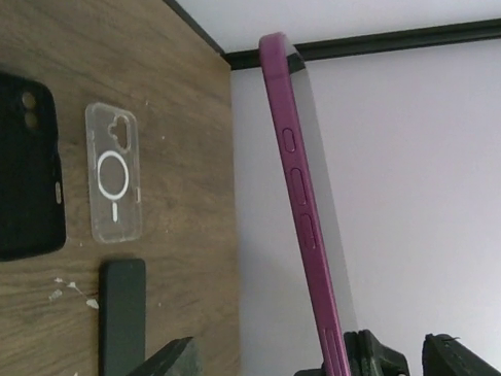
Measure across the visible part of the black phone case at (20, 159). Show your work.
Real size ≈ 15.4 cm
Edge pixels: (20, 77), (20, 258)
Size in the image = 258 - 77 = 181 px
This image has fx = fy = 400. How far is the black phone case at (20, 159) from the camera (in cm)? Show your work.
Depth = focal length * real size / size in the image = 400 * 15.4 / 181 = 34.0 cm
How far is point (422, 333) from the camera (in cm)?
80.7
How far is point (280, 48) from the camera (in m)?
0.12
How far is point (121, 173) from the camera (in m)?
0.48
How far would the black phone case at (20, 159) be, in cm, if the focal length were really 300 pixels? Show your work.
Depth = focal length * real size / size in the image = 300 * 15.4 / 181 = 25.5 cm
